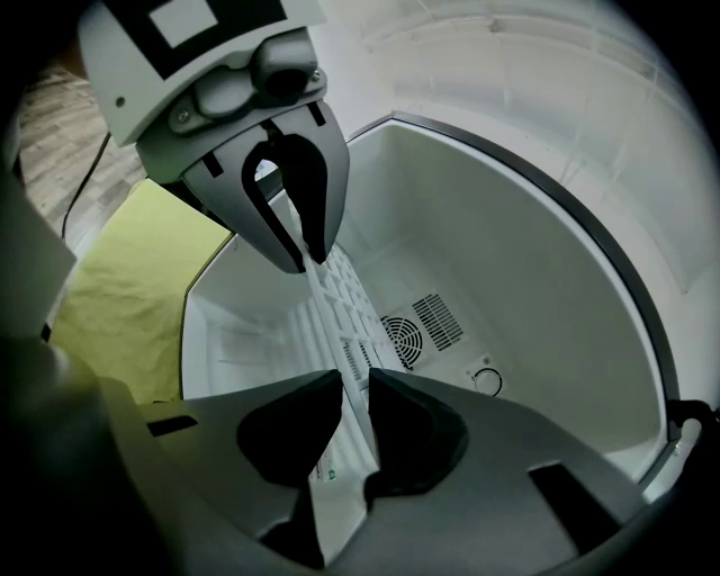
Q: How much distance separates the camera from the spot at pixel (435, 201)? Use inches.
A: ~7.4 inches
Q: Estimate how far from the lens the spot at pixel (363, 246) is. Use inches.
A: ~12.3 inches
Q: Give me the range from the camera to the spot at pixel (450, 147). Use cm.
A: ~11.0 centimeters
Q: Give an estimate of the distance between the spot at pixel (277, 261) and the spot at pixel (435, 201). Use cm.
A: ~19.2 centimeters
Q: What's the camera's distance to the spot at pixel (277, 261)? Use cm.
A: ~11.1 centimeters
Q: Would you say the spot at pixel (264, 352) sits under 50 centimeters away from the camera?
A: yes
